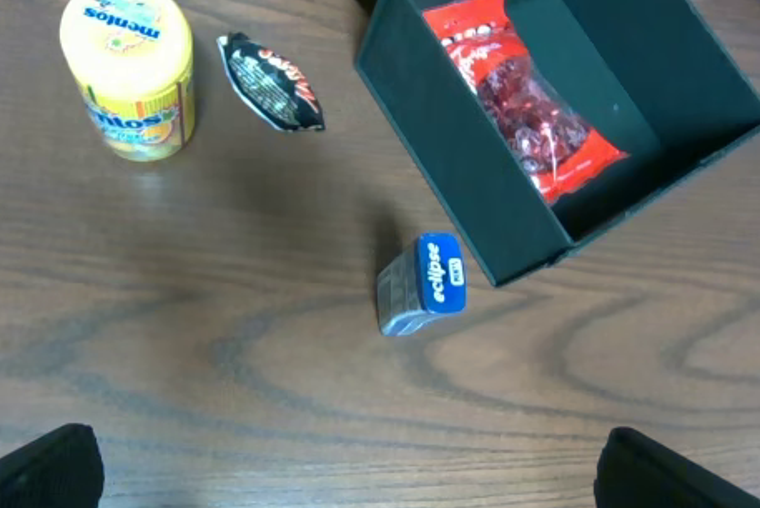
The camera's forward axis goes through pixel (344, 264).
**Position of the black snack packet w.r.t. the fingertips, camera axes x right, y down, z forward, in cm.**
(-4.6, -14.6, 23.6)

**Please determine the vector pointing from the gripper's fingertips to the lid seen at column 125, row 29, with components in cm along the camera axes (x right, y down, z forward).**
(-9.5, -13.7, 14.1)

